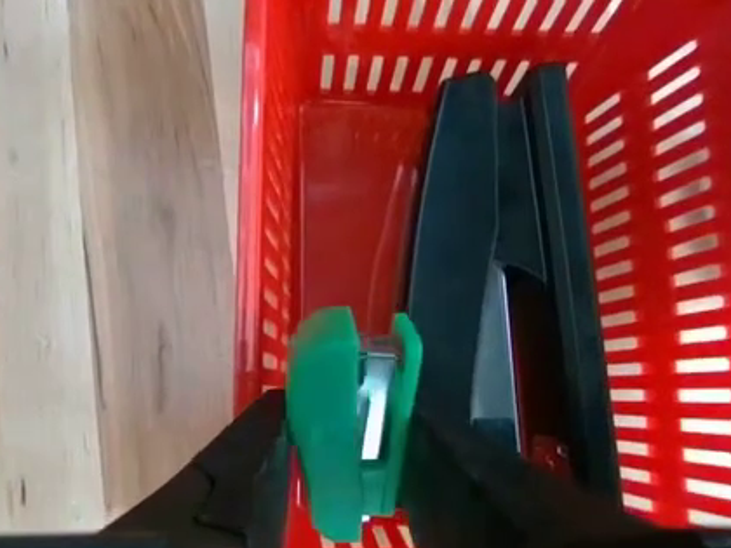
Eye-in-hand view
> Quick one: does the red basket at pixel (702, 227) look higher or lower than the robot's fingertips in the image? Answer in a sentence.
In the image, the red basket at pixel (702, 227) appears higher than the robot's fingertips.
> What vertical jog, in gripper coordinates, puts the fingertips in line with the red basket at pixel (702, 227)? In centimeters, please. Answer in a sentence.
The gripper's vertical error to the red basket at pixel (702, 227), expressed in its own frame, is 3.0 centimeters up.
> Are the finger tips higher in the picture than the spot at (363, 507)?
Yes.
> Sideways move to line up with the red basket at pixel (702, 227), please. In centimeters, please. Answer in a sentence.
The left-right offset of the red basket at pixel (702, 227) with respect to the end effector is 8.1 centimeters to the right.
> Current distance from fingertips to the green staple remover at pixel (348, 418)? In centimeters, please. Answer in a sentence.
From the end effector fingertips to the green staple remover at pixel (348, 418) it is 2.4 centimeters.
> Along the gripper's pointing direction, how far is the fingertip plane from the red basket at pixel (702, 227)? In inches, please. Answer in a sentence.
Ignoring sideways offset, the red basket at pixel (702, 227) is ahead of the fingertips along the tool axis by 1.1 inches.
